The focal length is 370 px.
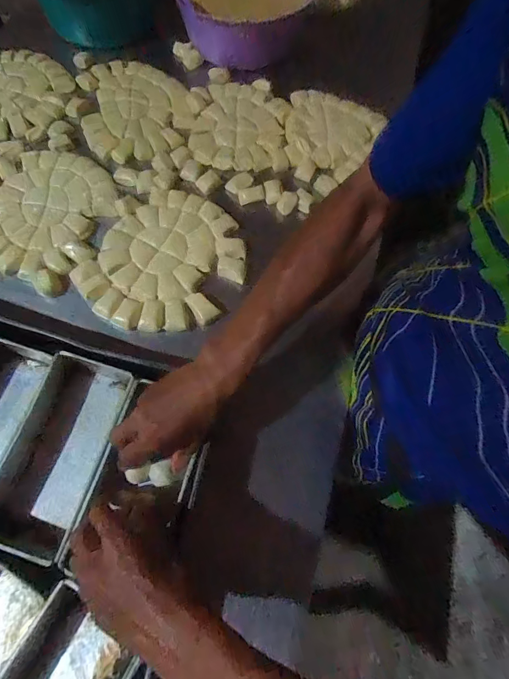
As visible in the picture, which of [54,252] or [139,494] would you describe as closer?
[139,494]

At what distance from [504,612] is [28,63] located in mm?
1298

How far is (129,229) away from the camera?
1.793ft

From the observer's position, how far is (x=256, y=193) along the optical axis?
602mm

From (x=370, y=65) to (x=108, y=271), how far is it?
0.95 metres

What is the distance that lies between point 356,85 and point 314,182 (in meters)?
0.58

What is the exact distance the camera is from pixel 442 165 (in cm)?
34.7

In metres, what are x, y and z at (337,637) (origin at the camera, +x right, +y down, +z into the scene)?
(0.211, 0.778, 1.096)

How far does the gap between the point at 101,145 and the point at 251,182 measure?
0.27m

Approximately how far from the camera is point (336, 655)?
1044mm

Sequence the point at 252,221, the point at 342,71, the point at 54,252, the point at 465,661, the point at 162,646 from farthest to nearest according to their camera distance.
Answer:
the point at 342,71, the point at 465,661, the point at 252,221, the point at 54,252, the point at 162,646

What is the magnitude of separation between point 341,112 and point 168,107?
1.075 ft

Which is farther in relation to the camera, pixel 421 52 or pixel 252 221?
pixel 421 52

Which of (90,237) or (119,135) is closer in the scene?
(90,237)

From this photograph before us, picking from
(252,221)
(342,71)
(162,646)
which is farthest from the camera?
(342,71)

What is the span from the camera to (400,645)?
1028mm

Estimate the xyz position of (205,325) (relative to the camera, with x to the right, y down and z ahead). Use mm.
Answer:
(-71, -23, 514)

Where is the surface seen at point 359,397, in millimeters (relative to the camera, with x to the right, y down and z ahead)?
(126, 67, 480)

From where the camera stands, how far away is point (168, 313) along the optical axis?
51.3 centimetres

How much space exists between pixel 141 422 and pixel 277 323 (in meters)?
0.17

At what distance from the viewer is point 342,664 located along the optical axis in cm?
101.5

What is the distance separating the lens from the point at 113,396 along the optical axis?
0.47 meters

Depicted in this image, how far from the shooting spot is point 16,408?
457mm
